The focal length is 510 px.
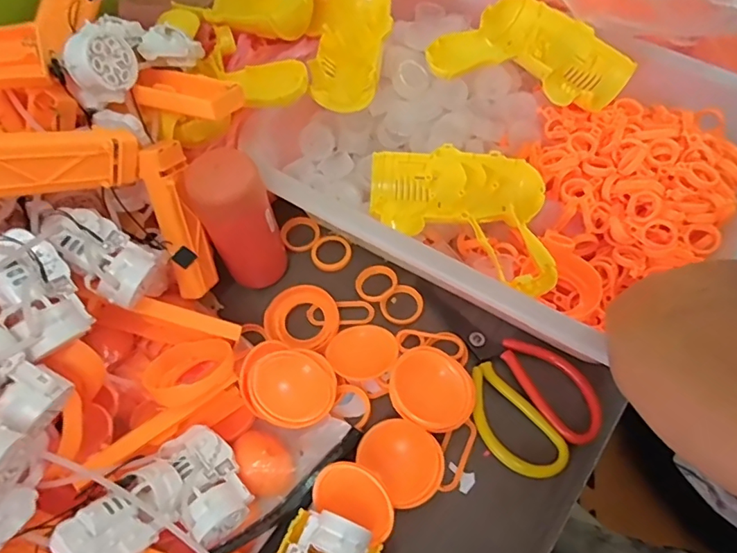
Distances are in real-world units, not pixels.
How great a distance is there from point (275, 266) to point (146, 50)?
0.182 metres

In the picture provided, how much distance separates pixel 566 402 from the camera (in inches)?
14.53

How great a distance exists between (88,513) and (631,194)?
0.413 m

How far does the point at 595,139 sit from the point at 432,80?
14.6 cm

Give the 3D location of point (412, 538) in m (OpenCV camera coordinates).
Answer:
(0.030, 0.173, 0.331)

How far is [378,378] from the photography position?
0.389 meters

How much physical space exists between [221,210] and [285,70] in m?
0.121

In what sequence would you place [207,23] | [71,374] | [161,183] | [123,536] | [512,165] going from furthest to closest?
[207,23]
[512,165]
[161,183]
[71,374]
[123,536]

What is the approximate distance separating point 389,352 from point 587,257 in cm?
17.8

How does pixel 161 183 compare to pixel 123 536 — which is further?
pixel 161 183

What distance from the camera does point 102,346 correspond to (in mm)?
363

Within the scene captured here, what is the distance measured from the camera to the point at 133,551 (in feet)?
0.893

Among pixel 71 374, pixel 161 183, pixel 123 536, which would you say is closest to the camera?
pixel 123 536

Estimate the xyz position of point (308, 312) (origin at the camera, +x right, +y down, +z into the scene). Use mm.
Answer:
(-48, 30, 420)

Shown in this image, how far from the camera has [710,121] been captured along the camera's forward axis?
431 mm

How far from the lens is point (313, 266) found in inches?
17.62

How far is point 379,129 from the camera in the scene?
0.453 meters

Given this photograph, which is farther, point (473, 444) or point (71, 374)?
point (473, 444)

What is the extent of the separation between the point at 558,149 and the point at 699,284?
0.782 ft

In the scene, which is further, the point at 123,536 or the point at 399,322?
the point at 399,322

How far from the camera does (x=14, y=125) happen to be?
1.106 feet

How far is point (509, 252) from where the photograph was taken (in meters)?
0.400

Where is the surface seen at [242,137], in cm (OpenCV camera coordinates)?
(-10.0, -11.0, 41.5)
